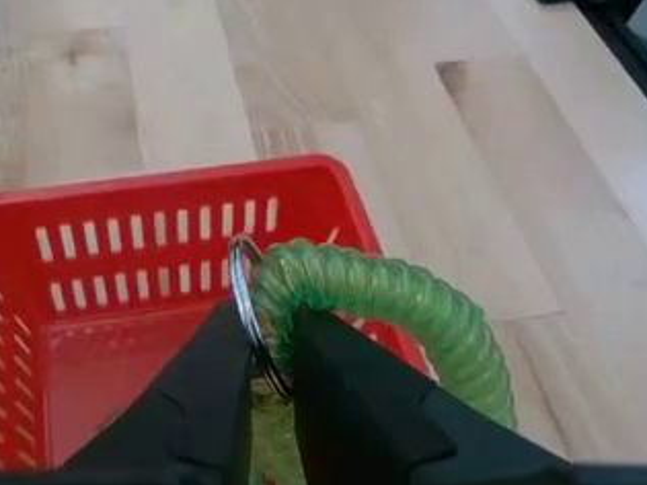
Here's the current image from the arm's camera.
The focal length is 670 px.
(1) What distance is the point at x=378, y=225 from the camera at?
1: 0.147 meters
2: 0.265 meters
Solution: 2
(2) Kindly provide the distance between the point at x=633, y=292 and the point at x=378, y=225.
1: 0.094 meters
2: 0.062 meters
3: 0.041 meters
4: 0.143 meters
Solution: 1
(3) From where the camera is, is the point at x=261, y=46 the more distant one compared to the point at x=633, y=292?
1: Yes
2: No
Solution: 1
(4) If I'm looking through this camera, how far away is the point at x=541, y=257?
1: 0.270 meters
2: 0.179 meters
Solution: 1
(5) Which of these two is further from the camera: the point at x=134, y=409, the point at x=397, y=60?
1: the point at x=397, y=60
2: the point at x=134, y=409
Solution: 1
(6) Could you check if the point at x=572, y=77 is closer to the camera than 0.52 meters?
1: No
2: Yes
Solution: 2
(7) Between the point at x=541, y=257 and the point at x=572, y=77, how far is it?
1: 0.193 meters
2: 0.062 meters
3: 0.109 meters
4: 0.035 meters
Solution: 3
